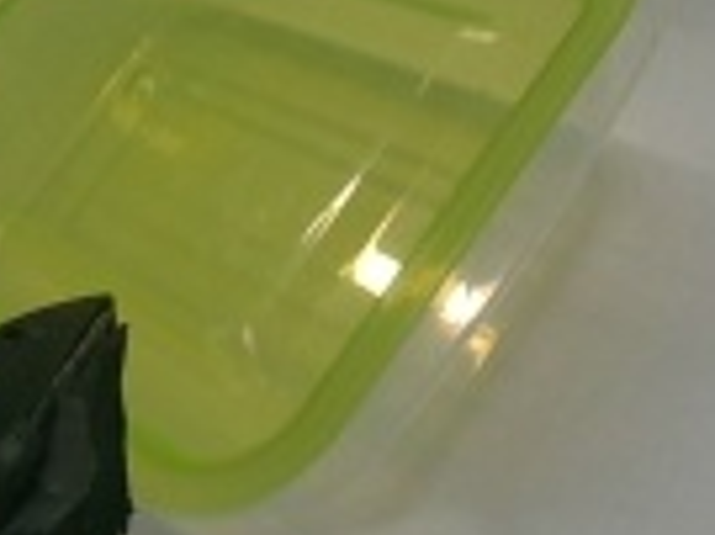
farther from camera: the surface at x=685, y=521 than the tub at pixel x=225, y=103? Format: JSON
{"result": false}
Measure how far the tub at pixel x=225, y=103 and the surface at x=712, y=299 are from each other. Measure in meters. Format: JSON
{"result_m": 0.115}
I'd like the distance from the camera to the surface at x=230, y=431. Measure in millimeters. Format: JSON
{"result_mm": 209}
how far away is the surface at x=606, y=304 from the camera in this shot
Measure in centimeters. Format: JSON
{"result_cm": 19.6}
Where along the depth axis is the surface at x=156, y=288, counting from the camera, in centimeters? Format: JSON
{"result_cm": 23.4}
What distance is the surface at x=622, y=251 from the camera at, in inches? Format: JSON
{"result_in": 7.9}
